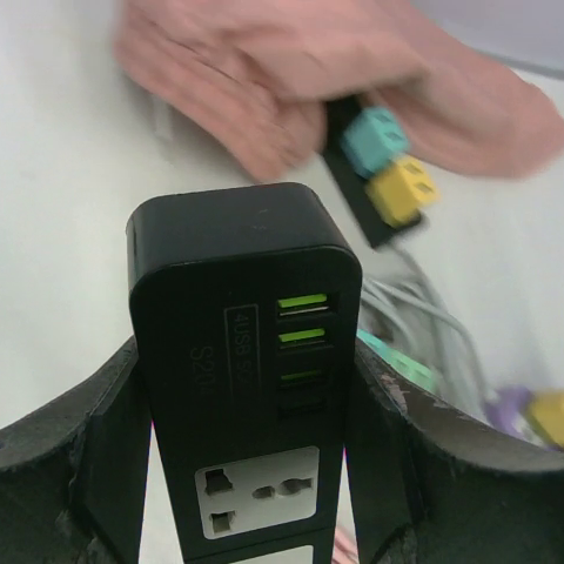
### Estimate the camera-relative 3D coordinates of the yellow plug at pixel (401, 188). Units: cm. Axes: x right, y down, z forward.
[11.6, -7.8, 41.3]

